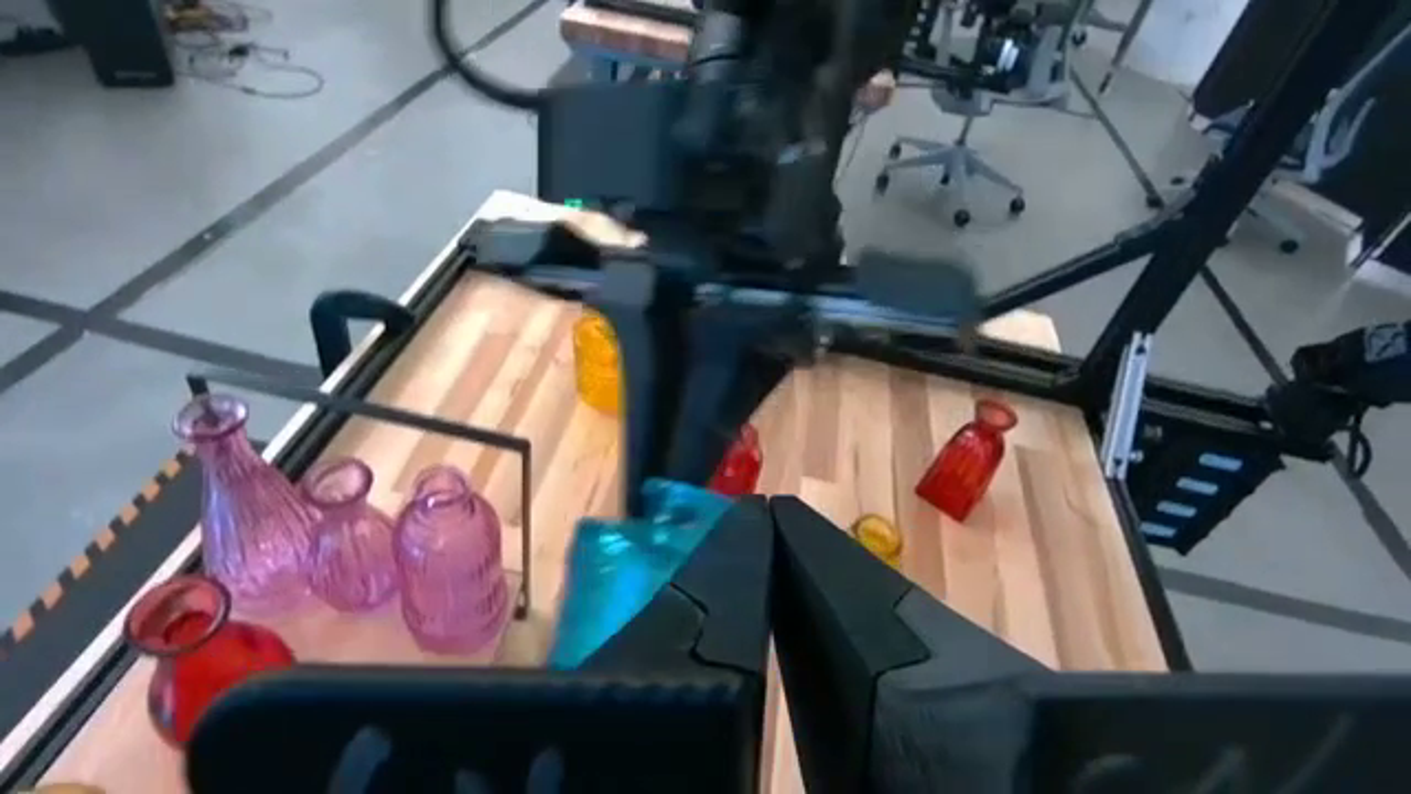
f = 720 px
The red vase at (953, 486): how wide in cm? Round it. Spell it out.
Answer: Five centimetres
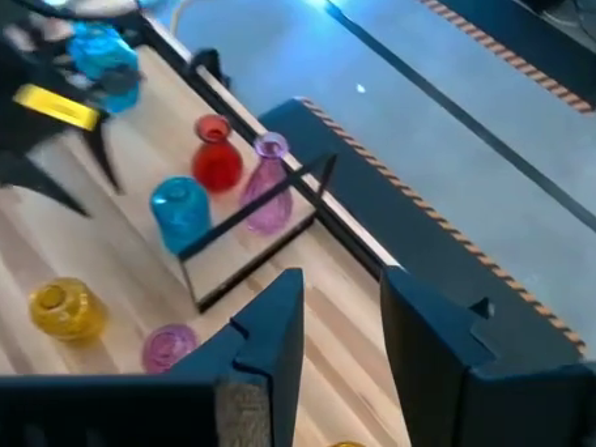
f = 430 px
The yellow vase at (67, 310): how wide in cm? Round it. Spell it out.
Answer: Eight centimetres
